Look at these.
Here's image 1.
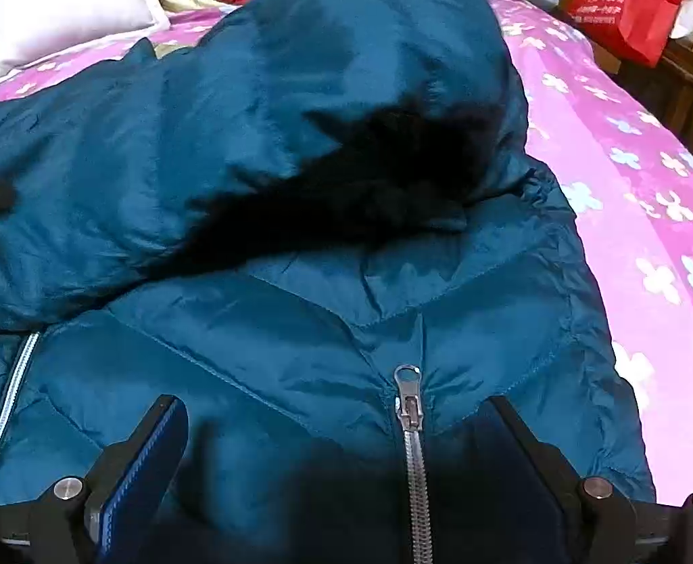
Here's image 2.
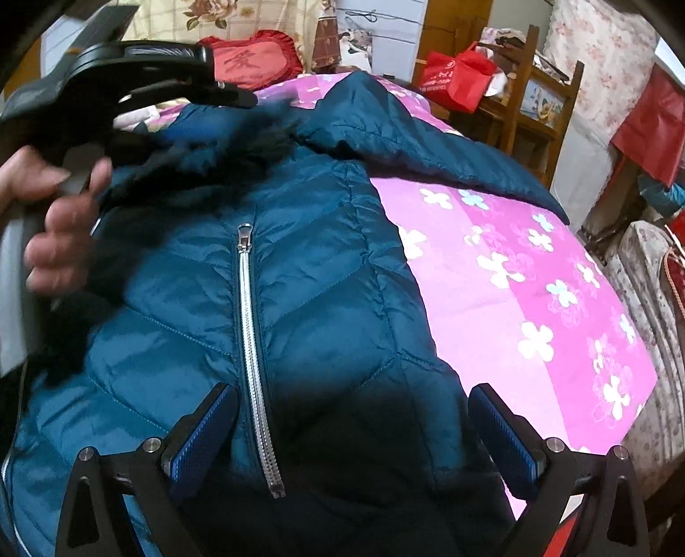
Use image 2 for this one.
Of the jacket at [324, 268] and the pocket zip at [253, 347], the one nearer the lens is the pocket zip.
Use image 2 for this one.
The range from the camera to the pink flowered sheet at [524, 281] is twenty-one centimetres.
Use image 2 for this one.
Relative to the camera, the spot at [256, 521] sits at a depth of seven centimetres.
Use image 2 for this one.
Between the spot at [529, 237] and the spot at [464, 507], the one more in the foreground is the spot at [464, 507].
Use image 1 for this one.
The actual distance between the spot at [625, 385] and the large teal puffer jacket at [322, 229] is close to sixteen centimetres.
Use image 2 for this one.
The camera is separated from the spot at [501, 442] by seven centimetres.
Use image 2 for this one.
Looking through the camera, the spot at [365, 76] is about thirty-one centimetres away.
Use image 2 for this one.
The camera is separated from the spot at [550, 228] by twenty-nine centimetres.
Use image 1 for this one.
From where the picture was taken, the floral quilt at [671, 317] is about twenty centimetres away.
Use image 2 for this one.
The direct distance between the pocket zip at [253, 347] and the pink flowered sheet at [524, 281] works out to twenty-two centimetres.
